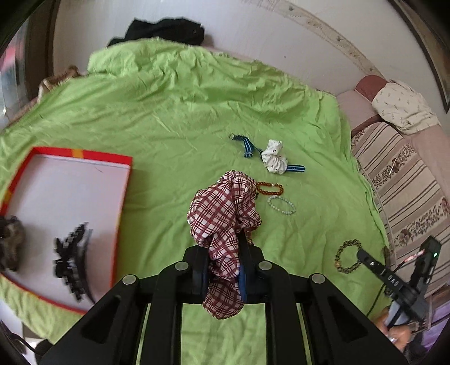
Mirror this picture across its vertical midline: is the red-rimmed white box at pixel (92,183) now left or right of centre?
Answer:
right
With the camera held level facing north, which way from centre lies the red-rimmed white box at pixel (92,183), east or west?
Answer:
west
